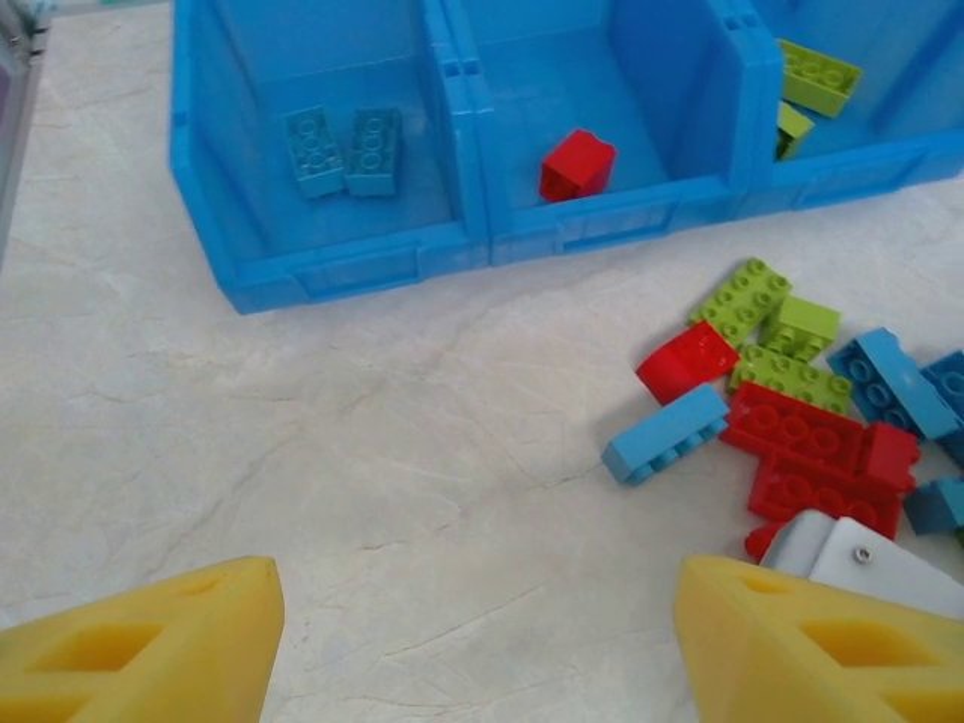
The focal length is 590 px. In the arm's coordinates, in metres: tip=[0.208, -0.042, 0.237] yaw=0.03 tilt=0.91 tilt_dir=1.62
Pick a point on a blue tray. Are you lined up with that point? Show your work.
Blue tray: at (674, 82)
Going straight down, the gripper lands at: (487, 633)
Offset right in the picture ≈ 0.126 m
Offset up in the picture ≈ 0.316 m
Picture right, in the arm's axes = (cos(yaw), sin(yaw)) = (cos(0.03), sin(0.03)) = (1.000, 0.030)
Picture up, in the arm's axes = (-sin(yaw), cos(yaw)) = (-0.030, 1.000)
Move = offset right × picture right + offset up × picture up = 0.126 × (1.000, 0.030) + 0.316 × (-0.030, 1.000) = (0.117, 0.320) m
Target = tip + move = (0.208, -0.042) + (0.117, 0.320) = (0.325, 0.278) m
Length of the move = √(0.117² + 0.320²) = 0.341 m
Lined up (within 0.02 m)? 0.341 ≥ 0.02, so no
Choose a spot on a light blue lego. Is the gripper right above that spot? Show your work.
Light blue lego: at (936, 505)
Going straight down, the gripper lands at: (487, 633)
Offset right in the picture ≈ 0.225 m
Offset up in the picture ≈ 0.054 m
Picture right, in the arm's axes = (cos(yaw), sin(yaw)) = (cos(0.03), sin(0.03)) = (1.000, 0.030)
Picture up, in the arm's axes = (-sin(yaw), cos(yaw)) = (-0.030, 1.000)
Move = offset right × picture right + offset up × picture up = 0.225 × (1.000, 0.030) + 0.054 × (-0.030, 1.000) = (0.223, 0.061) m
Target = tip + move = (0.208, -0.042) + (0.223, 0.061) = (0.431, 0.019) m
Length of the move = √(0.223² + 0.061²) = 0.231 m
Lined up (within 0.02 m)? 0.231 ≥ 0.02, so no
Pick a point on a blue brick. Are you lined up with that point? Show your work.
Blue brick: at (665, 437)
Going straight down, the gripper lands at: (487, 633)
Offset right in the picture ≈ 0.093 m
Offset up in the picture ≈ 0.090 m
Picture right, in the arm's axes = (cos(yaw), sin(yaw)) = (cos(0.03), sin(0.03)) = (1.000, 0.030)
Picture up, in the arm's axes = (-sin(yaw), cos(yaw)) = (-0.030, 1.000)
Move = offset right × picture right + offset up × picture up = 0.093 × (1.000, 0.030) + 0.090 × (-0.030, 1.000) = (0.090, 0.093) m
Target = tip + move = (0.208, -0.042) + (0.090, 0.093) = (0.298, 0.051) m
Length of the move = √(0.090² + 0.093²) = 0.129 m
Lined up (within 0.02 m)? 0.129 ≥ 0.02, so no
